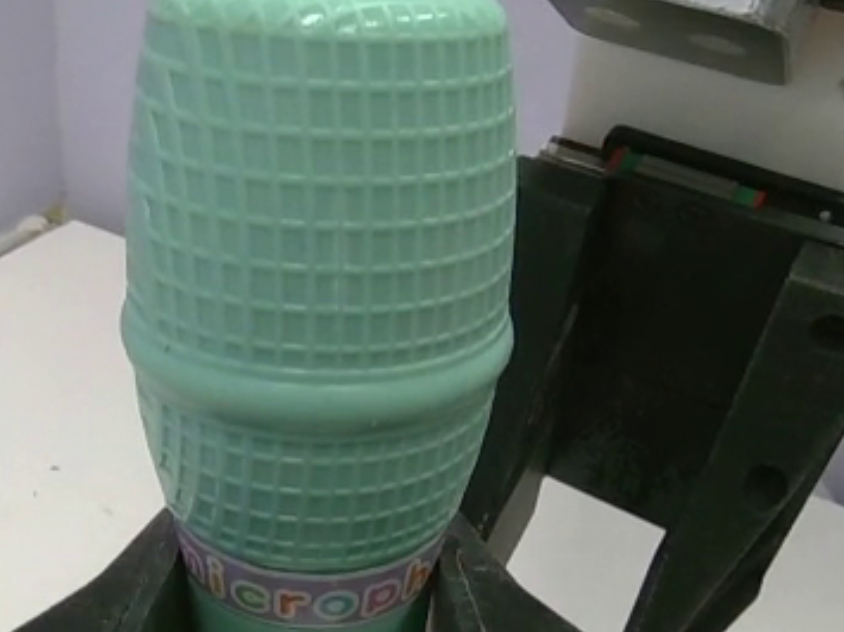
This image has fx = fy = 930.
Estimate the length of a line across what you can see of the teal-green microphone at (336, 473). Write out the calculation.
Actual size ≈ 3.4 cm
Edges: (157, 468), (466, 478)
Size in the image = √((466 - 157)² + (478 - 468)²) = 309 px
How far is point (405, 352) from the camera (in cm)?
8.7
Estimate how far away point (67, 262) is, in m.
0.742
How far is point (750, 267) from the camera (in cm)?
17.7
